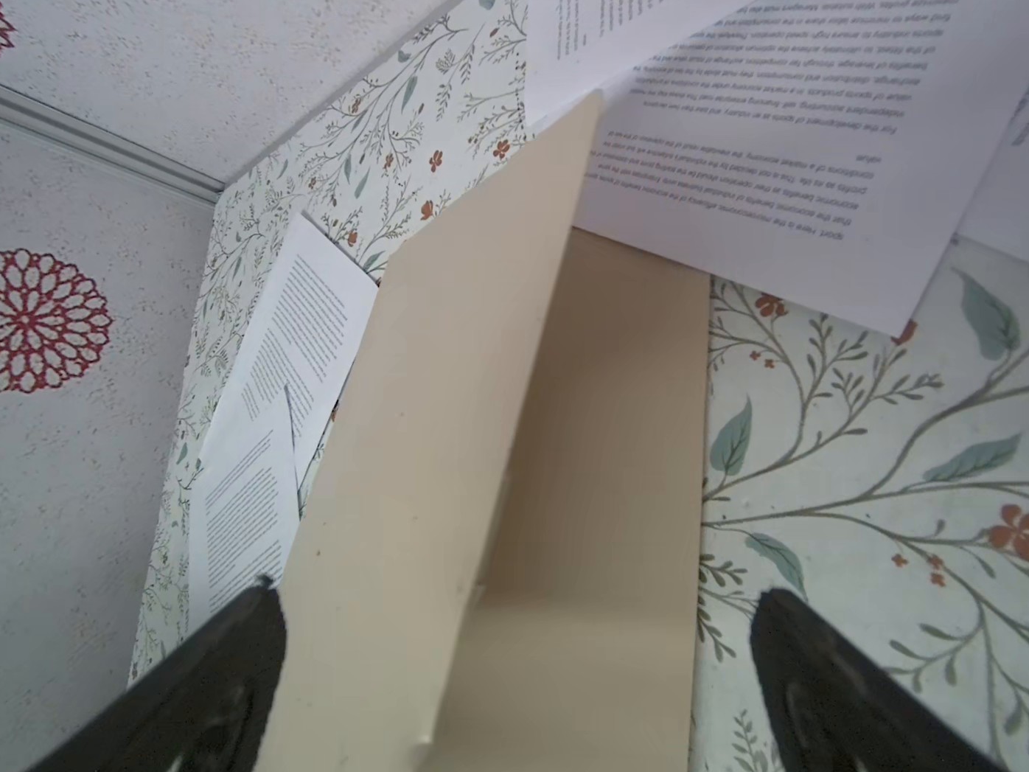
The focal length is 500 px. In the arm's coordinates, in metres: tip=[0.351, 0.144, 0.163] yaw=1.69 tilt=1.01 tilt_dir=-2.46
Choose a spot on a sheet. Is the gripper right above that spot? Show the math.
Sheet: pixel (792, 152)
Going straight down, the gripper lands at: (749, 562)
Error right in the picture ≈ 0.045 m
Error up in the picture ≈ 0.163 m
Picture right, in the arm's axes = (cos(yaw), sin(yaw)) = (cos(1.69), sin(1.69)) = (-0.119, 0.993)
Picture up, in the arm's axes = (-sin(yaw), cos(yaw)) = (-0.993, -0.119)
Move = error right × picture right + error up × picture up = 0.045 × (-0.119, 0.993) + 0.163 × (-0.993, -0.119) = (-0.167, 0.025) m
Goal = tip + move = (0.351, 0.144) + (-0.167, 0.025) = (0.184, 0.169) m
Length of the move = √((-0.167)² + 0.025²) = 0.169 m
Lined up (within 0.02 m)? 0.169 ≥ 0.02, so no
